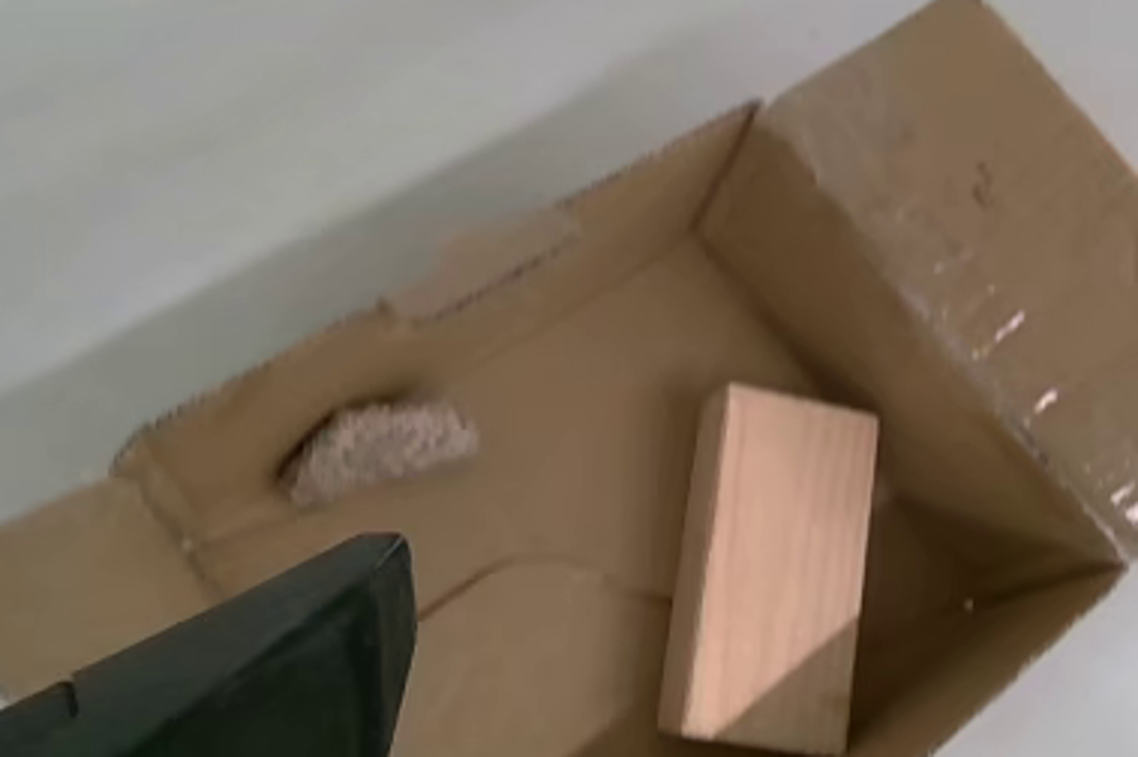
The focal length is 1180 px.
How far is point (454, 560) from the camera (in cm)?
42.9
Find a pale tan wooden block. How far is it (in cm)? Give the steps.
Location: (770, 590)
Endpoints: (750, 744), (793, 398)
Size in the image = sqrt((793 - 750)**2 + (744 - 398)**2) = 349 px
Physical size ~ 12.4 cm
Distance from the camera = focal length * physical size / size in the image = 1180 * 12.4 / 349 = 41.9 cm
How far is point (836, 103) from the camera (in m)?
0.388
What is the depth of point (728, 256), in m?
0.488
